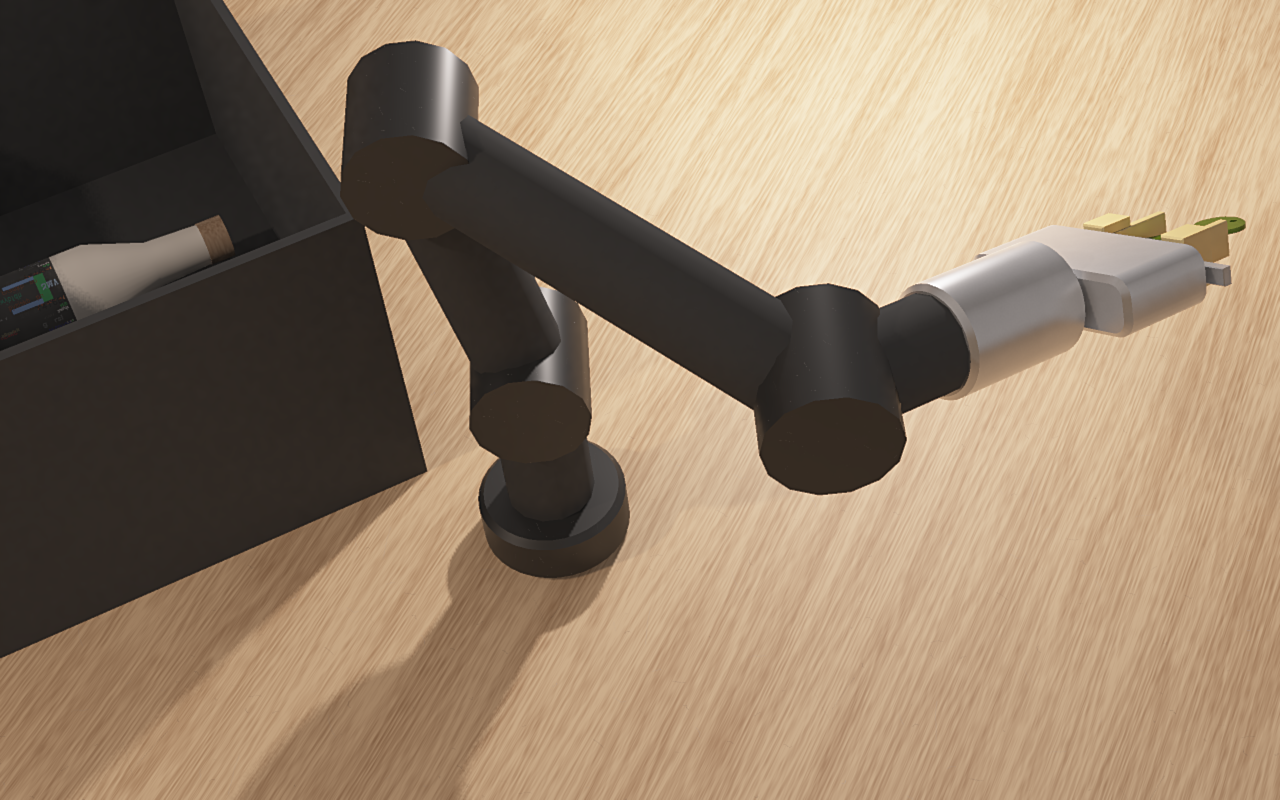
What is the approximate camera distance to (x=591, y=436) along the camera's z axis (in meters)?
1.31

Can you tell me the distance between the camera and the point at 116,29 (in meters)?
1.45

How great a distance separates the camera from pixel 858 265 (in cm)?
139.1

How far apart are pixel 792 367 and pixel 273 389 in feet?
1.24

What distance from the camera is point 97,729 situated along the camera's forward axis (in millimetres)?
1189

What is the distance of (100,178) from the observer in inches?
59.90

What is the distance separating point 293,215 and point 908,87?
47.2 centimetres

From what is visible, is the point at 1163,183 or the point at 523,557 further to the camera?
the point at 1163,183

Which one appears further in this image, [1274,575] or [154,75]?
[154,75]

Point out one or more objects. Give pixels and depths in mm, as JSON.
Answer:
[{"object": "bottle", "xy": [101, 278], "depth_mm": 1370}]

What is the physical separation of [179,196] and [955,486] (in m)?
0.62

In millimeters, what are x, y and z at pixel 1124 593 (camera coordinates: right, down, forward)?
(281, 112, 1189)

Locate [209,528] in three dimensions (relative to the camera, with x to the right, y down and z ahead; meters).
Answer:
(-0.261, 0.078, 1.242)

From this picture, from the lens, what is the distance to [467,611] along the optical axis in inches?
48.14

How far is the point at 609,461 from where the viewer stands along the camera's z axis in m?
1.25

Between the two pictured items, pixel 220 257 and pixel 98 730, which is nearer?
pixel 98 730

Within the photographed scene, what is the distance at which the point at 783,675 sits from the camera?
1.17 m

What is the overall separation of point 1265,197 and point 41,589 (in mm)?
842
